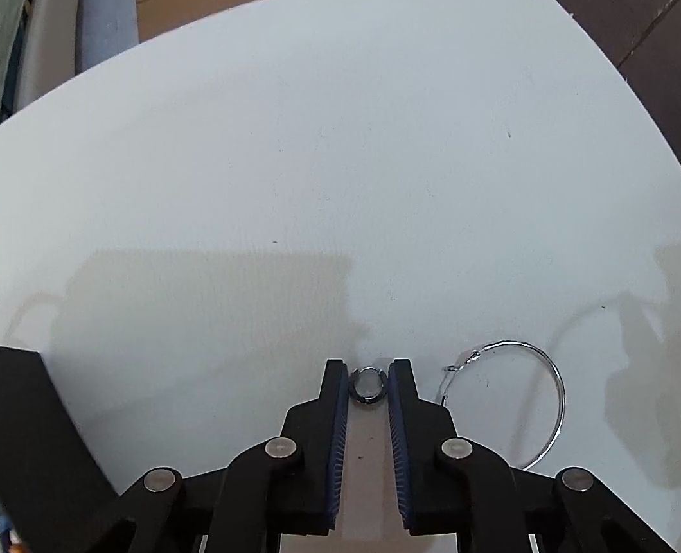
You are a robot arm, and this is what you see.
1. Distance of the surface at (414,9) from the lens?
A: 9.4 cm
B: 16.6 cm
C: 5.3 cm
B
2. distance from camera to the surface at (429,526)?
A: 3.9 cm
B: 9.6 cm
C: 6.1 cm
C
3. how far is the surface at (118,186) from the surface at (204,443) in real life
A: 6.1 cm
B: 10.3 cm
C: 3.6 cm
B
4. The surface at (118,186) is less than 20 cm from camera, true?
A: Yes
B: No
A
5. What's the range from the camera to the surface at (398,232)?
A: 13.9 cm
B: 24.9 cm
A
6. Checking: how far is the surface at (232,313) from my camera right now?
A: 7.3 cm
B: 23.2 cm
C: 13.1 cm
C
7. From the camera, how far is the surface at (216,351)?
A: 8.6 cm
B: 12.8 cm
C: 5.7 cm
B
